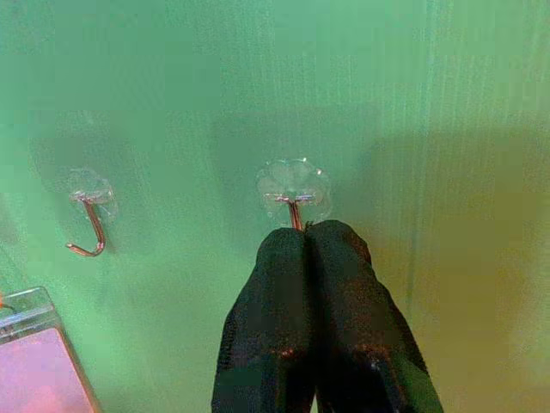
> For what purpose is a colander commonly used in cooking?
A colander is commonly used to drain liquid from food, such as cooked pasta or washed vegetables.
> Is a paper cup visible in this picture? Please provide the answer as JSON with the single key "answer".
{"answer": "no"}
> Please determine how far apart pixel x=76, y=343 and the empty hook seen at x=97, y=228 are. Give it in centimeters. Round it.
That's roughly 9cm.
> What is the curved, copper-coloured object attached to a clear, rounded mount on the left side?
It is a metal hook.
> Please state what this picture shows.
The picture shows a dark two-fingered gripper in front of a green surface bearing metal hooks on clear mounts, with part of a pink item in a clear holder at the lower left.
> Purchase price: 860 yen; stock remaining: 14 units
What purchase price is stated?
The stated purchase price is 860 yen.
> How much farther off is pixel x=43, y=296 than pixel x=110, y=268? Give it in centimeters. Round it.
3cm.
